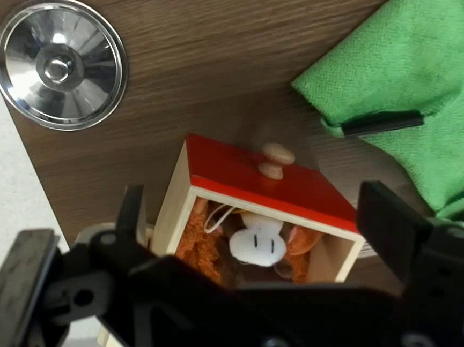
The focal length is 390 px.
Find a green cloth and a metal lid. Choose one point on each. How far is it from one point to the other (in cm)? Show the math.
Green cloth: pixel (416, 62), depth ≈ 26.0 cm
Metal lid: pixel (59, 57), depth ≈ 29.0 cm
Gap across the image ≈ 24.6 cm
Depth gap = 29.0 - 26.0 = 3.0 cm
Total distance = √(gap across the image² + depth gap²) = √(24.6² + 3.0²) = 24.8 cm
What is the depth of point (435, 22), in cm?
24.7
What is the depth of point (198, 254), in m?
0.27
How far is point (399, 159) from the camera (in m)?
0.29
